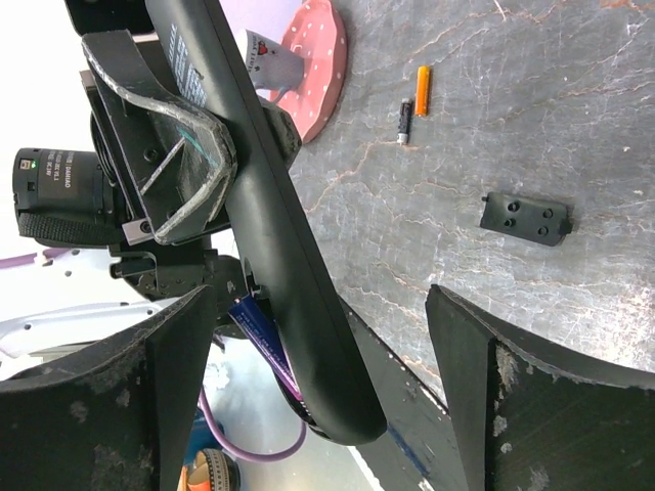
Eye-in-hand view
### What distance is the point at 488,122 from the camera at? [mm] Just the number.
300

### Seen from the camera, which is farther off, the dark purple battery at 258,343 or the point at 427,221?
point at 427,221

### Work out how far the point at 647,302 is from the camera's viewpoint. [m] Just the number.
0.209

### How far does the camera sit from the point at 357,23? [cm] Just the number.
46.3

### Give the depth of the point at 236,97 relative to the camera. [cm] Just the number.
12.5

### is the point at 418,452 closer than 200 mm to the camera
No

